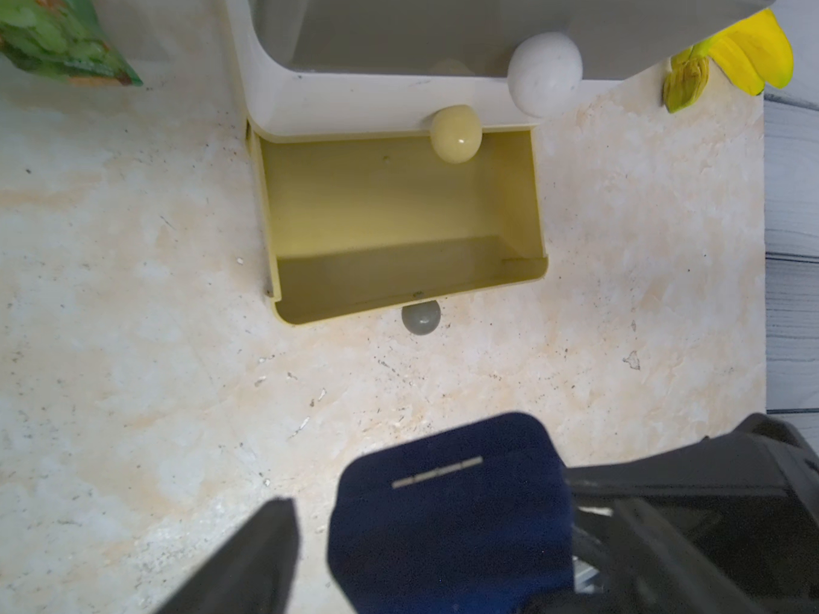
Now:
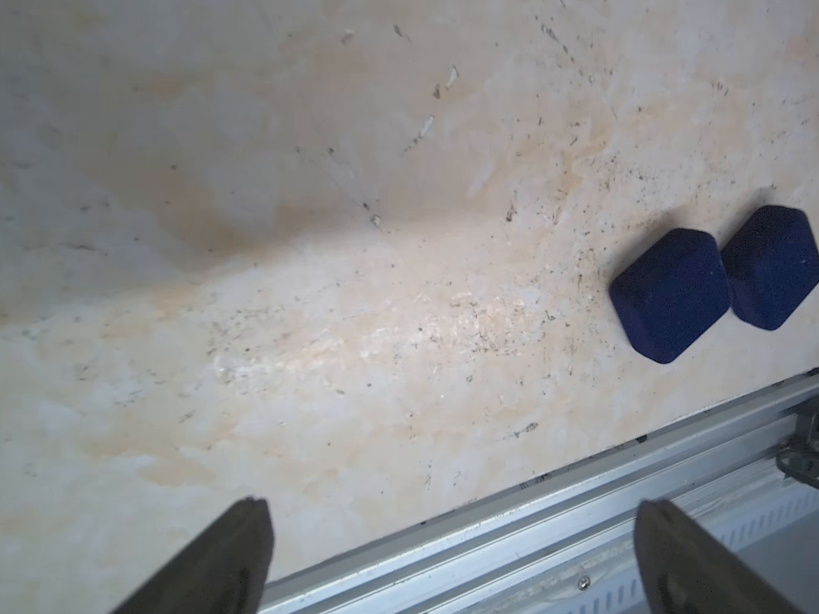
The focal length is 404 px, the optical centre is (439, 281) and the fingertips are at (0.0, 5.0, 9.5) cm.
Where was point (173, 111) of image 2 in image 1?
[146, 434]
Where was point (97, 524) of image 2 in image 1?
out of view
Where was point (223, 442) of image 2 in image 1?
out of view
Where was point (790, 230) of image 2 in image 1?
[556, 453]
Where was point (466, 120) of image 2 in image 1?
[330, 416]
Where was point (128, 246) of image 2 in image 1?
[97, 518]
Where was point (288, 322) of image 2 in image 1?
[197, 557]
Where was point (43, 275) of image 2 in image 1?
[34, 543]
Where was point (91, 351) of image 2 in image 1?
[52, 594]
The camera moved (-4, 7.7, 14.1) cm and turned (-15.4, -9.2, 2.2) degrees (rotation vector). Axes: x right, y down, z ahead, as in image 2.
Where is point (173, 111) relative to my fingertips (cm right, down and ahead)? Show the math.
In image 1: (146, 434)
Lens distortion: small, but non-square pixels can throw off triangulation
Depth by eye ≈ 14.1 cm
Right of the camera ≈ -9.3 cm
Down from the camera ≈ -5.6 cm
From the fingertips = (right, down, depth) − fingertips = (-9.3, -5.6, 14.1) − (0.0, 5.0, 9.5) = (-9.3, -10.6, 4.6) cm
Between the fingers? no
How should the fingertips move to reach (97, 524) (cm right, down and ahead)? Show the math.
In image 1: out of view, so can't triangulate
Depth by eye ≈ 16.8 cm
Right of the camera ≈ -14.3 cm
Down from the camera ≈ 9.4 cm
From the fingertips = (right, down, depth) − fingertips = (-14.3, 9.4, 16.8) − (0.0, 5.0, 9.5) = (-14.3, 4.4, 7.3) cm
Between the fingers? no
